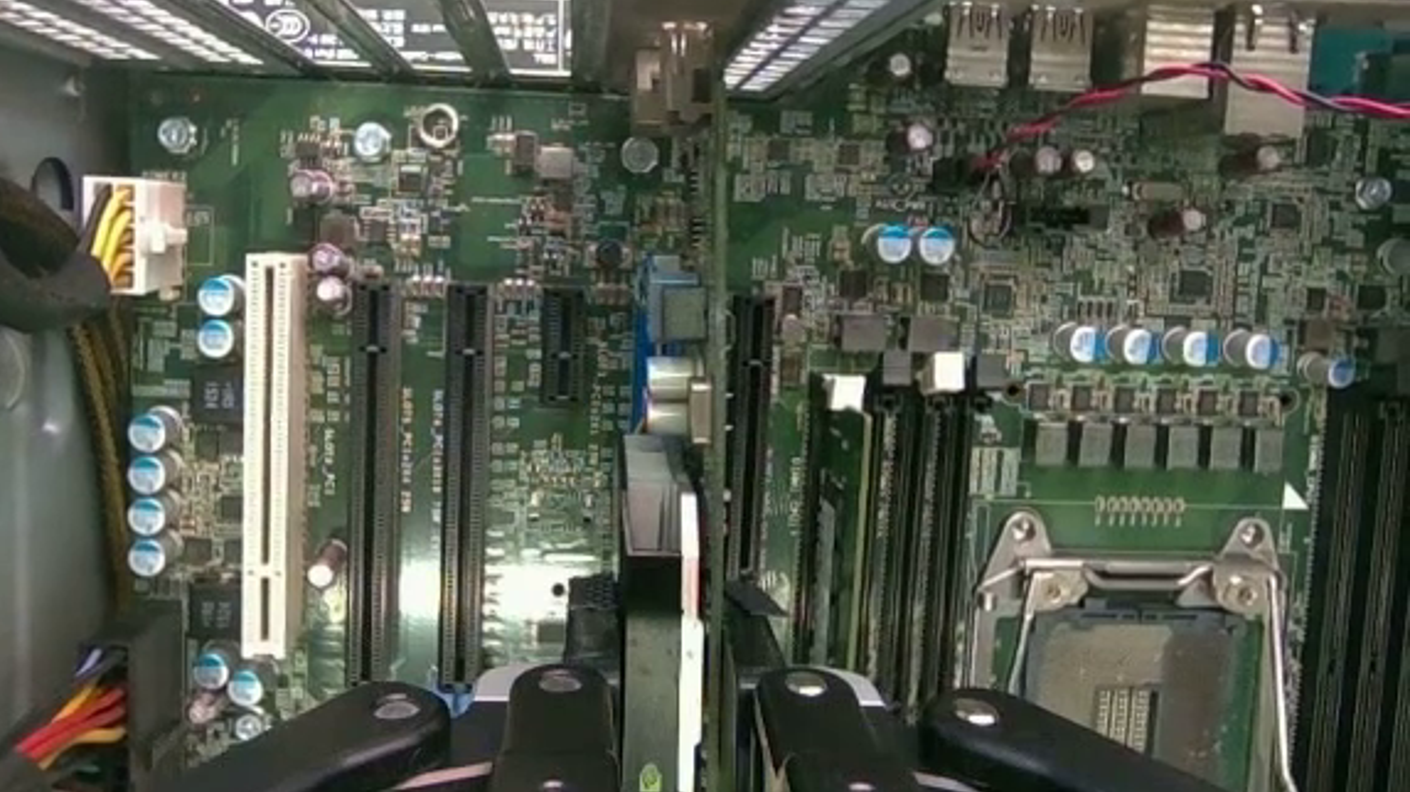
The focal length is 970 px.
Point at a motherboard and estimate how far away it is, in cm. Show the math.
Location: (1012, 394)
Opposite edges: (133, 380), (1322, 436)
Span in pixels = √((1322 - 133)² + (436 - 380)²) = 1190 px
True span ≈ 27.2 cm
Depth = focal length · true span / span in pixels = 970 · 27.2 / 1190 = 22.2 cm
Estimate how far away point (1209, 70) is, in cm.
18.4
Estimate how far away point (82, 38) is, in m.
0.17
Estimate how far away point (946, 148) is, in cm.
21.5
